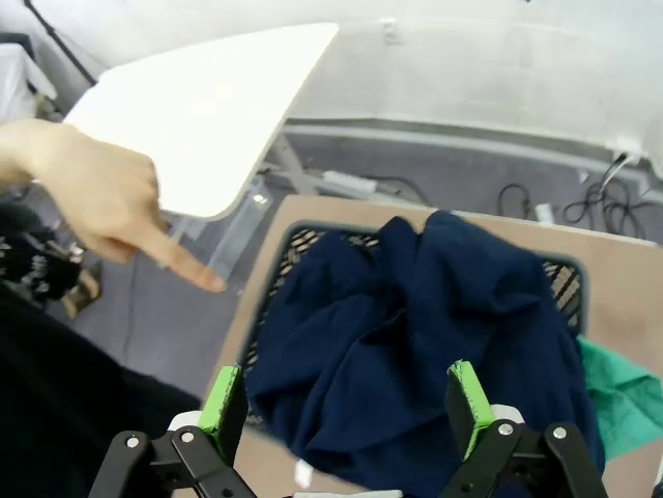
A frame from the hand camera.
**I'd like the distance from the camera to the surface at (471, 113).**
The camera is 1.48 m from the surface at (471, 113).

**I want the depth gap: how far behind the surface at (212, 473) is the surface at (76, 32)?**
Around 1.64 m, I think.

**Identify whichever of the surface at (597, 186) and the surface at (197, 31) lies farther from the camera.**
It would be the surface at (197, 31).

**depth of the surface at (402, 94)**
Maybe 1.55 m.

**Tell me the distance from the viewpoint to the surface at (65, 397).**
I'd estimate 0.43 m.

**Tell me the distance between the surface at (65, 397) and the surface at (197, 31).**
Looks like 1.74 m.

